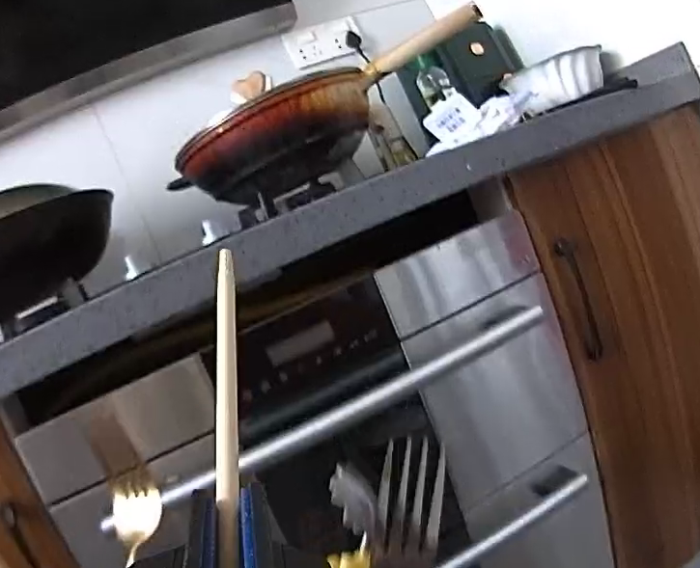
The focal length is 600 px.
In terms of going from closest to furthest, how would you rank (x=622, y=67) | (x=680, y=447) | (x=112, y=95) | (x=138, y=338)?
(x=138, y=338)
(x=680, y=447)
(x=622, y=67)
(x=112, y=95)

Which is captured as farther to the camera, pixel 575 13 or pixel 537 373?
pixel 575 13

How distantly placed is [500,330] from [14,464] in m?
0.499

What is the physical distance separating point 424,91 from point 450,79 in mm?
54

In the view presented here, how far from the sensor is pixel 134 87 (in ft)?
3.535

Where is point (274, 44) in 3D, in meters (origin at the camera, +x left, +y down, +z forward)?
(0.138, -0.505, 1.172)

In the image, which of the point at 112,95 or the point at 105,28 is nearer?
the point at 105,28

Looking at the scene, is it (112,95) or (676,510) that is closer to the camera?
(676,510)

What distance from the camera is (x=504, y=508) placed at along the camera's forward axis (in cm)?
64.4

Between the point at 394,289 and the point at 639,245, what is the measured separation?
0.371 meters

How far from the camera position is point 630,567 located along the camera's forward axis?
719 mm

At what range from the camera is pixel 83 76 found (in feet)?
3.230

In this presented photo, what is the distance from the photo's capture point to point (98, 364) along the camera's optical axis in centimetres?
58.4

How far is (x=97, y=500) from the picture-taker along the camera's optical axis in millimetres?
500

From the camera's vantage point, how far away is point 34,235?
67.9cm

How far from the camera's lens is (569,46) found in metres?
0.996

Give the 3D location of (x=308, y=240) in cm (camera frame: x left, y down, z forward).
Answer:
(3.8, -4.0, 55.3)

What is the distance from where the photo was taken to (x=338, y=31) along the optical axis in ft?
3.964

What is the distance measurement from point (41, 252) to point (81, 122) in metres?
0.454

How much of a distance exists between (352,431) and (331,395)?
0.043 metres

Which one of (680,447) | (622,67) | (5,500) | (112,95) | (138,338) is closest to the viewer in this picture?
(5,500)

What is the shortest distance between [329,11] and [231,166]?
622 millimetres

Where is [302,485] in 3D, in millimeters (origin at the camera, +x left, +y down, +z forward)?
(44, 200, 569)
